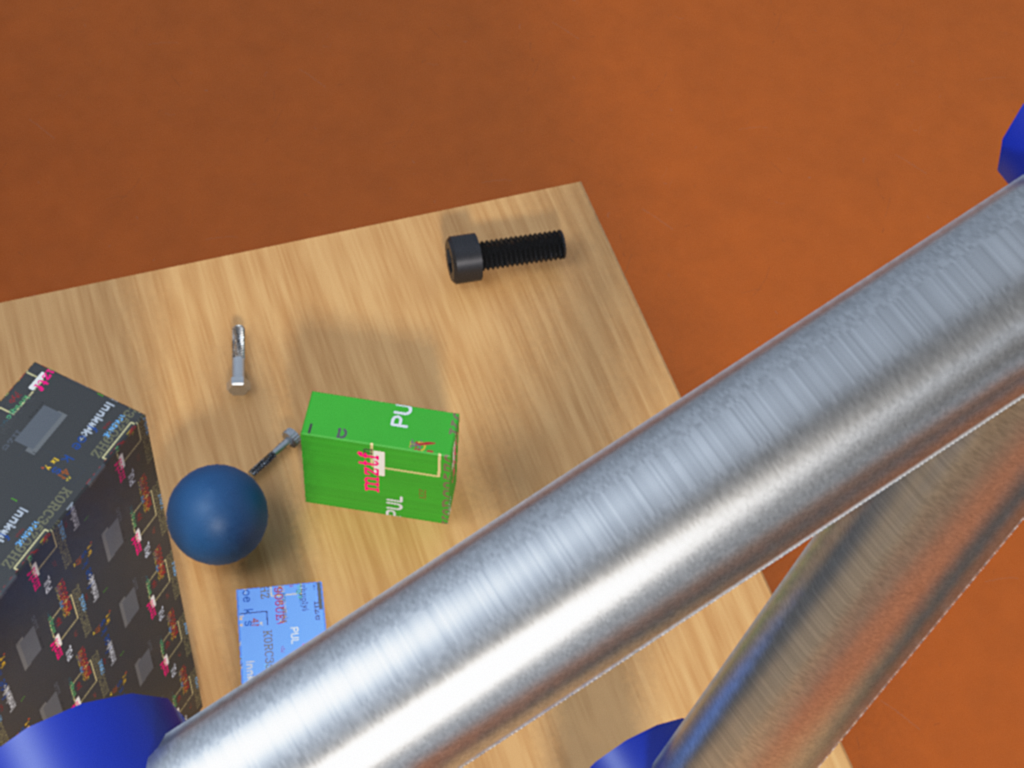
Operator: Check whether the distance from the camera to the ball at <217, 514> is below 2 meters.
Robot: yes
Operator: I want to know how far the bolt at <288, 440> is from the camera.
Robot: 1.061 meters
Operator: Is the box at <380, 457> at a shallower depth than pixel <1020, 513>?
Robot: no
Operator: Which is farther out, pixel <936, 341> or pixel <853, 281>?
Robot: pixel <853, 281>
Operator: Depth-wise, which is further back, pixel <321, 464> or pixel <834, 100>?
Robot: pixel <834, 100>
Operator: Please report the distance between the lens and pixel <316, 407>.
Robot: 0.999 meters
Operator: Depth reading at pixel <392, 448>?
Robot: 0.987 meters
